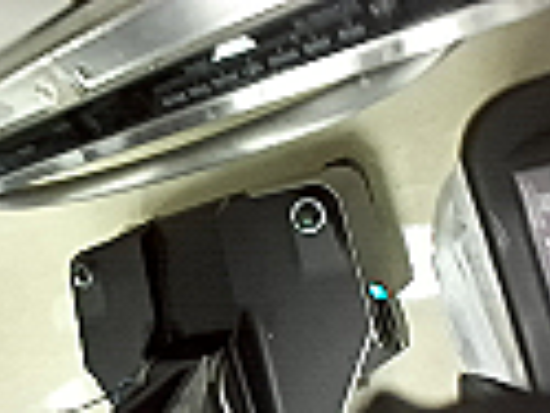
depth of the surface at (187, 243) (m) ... 0.793
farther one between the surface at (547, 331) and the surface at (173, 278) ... surface at (173, 278)
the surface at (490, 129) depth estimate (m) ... 0.263
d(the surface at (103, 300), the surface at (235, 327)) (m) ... 0.341
